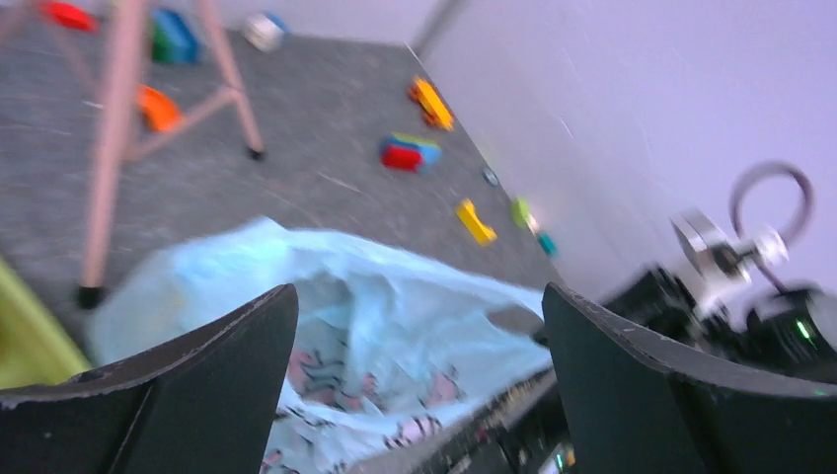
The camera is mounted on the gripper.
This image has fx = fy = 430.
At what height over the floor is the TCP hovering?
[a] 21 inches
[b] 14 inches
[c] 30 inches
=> b
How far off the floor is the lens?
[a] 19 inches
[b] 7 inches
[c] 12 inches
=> a
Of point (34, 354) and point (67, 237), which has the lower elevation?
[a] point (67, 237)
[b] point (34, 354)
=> a
